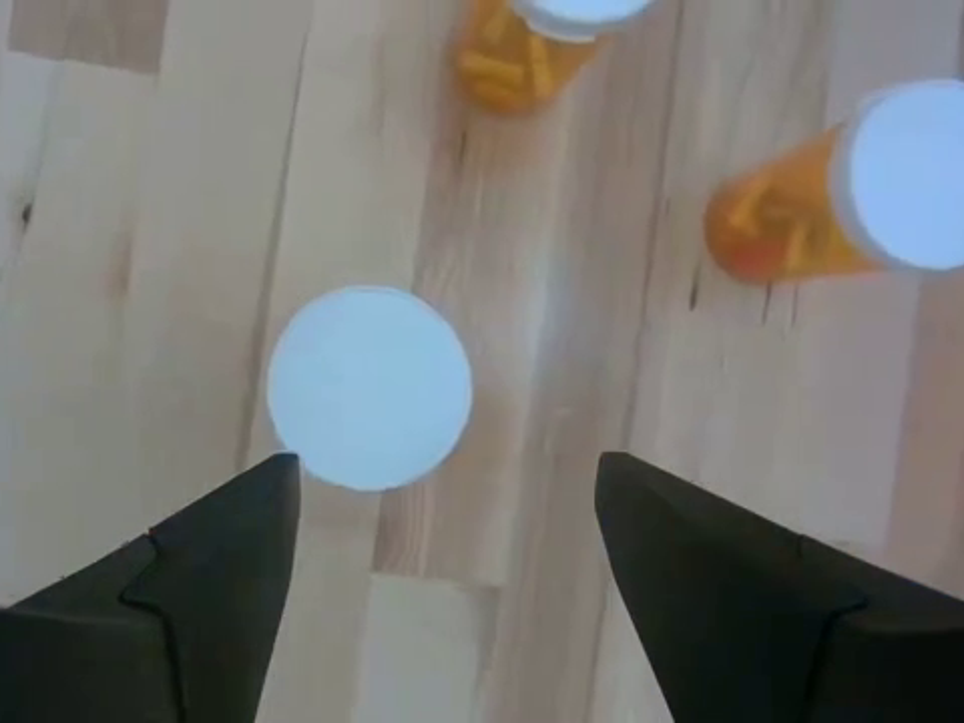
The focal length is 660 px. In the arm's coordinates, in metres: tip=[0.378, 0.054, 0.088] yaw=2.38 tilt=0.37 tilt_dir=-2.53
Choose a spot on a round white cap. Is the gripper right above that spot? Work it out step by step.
Round white cap: at (370, 364)
Going straight down, the gripper lands at: (425, 452)
Offset right in the image: about -0.012 m
Offset up in the image: about 0.020 m
Image right, in the arm's axes = (cos(yaw), sin(yaw)) = (cos(2.38), sin(2.38)) = (-0.724, 0.690)
Image up, in the arm's axes = (-sin(yaw), cos(yaw)) = (-0.690, -0.724)
Move = offset right * image right + offset up * image up = -0.012 * (-0.724, 0.690) + 0.020 * (-0.690, -0.724) = (-0.005, -0.023) m
Target = tip + move = (0.378, 0.054) + (-0.005, -0.023) = (0.373, 0.031) m
Distance to move = sqrt((-0.005)^2 + (-0.023)^2) = 0.024 m
Lined up (within 0.02 m)? 0.024 >= 0.02, so no
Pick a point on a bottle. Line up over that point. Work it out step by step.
Bottle: at (896, 193)
Going straight down, the gripper lands at: (425, 452)
Offset right in the image: about 0.110 m
Offset up in the image: about 0.060 m
Image right, in the arm's axes = (cos(yaw), sin(yaw)) = (cos(2.38), sin(2.38)) = (-0.724, 0.690)
Image up, in the arm's axes = (-sin(yaw), cos(yaw)) = (-0.690, -0.724)
Move = offset right * image right + offset up * image up = 0.110 * (-0.724, 0.690) + 0.060 * (-0.690, -0.724) = (-0.121, 0.032) m
Target = tip + move = (0.378, 0.054) + (-0.121, 0.032) = (0.257, 0.086) m
Distance to move = sqrt((-0.121)^2 + 0.032^2) = 0.125 m
Lined up to begin with (within 0.02 m)? 0.125 >= 0.02, so no
